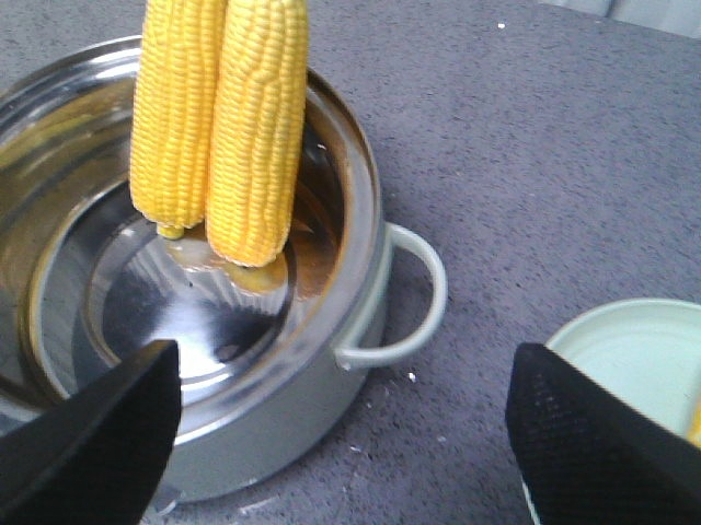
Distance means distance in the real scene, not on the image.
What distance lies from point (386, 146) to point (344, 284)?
239 mm

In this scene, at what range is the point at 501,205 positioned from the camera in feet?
1.397

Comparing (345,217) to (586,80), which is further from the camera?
(586,80)

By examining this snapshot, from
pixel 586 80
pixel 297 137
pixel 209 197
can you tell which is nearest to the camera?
pixel 297 137

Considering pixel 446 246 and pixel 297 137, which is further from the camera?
pixel 446 246

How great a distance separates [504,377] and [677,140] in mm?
262

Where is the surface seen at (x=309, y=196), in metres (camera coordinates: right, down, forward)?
(-0.027, -0.031, 0.341)

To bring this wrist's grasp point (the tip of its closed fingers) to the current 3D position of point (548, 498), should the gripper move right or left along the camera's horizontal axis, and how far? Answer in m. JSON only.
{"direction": "right", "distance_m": 0.037}

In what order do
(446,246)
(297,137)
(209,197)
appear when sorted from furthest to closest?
(446,246)
(209,197)
(297,137)

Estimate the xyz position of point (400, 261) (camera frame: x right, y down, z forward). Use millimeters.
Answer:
(36, 12, 400)

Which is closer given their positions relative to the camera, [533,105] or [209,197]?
[209,197]

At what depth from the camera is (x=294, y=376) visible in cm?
22.3

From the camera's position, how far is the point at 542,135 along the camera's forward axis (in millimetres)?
461

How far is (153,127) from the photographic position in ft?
0.978

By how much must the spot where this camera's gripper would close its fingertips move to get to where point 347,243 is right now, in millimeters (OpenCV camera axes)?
(-2, -31, 139)

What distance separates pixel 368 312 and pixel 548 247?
0.210m

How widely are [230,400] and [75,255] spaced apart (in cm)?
19.5

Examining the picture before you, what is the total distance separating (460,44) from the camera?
0.521m

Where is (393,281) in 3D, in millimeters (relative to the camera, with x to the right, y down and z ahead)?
(30, 26, 392)

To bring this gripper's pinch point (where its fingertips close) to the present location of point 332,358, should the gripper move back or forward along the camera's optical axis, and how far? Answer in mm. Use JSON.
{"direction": "forward", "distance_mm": 118}

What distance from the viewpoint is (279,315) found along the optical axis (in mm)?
342

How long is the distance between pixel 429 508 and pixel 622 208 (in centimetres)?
26.4

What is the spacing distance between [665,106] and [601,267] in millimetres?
182

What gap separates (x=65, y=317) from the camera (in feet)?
1.087

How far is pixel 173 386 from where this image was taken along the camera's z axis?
11.4 centimetres

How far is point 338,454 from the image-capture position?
1.094 feet

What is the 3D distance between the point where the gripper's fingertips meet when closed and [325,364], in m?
0.120
